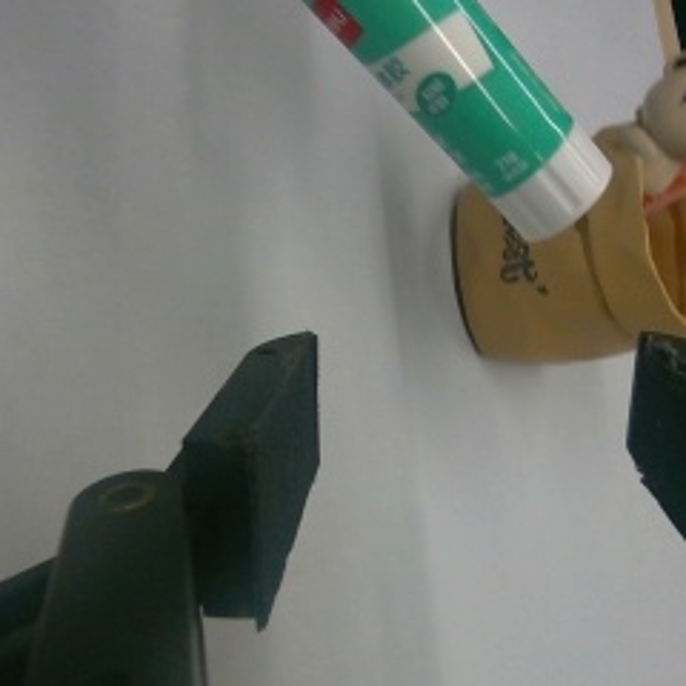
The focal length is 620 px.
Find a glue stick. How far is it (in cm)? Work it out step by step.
Position in the image: (430, 47)
Edge pixels: (424, 126), (509, 46)
Apparent span = sqrt((509 - 424)^2 + (126 - 46)^2) = 117 px
Physical span: about 2.2 cm
Distance = focal length * physical span / apparent span = 620 * 2.2 / 117 = 11.7 cm
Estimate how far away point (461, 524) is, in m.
0.211
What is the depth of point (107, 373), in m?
0.146
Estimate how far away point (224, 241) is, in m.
0.173
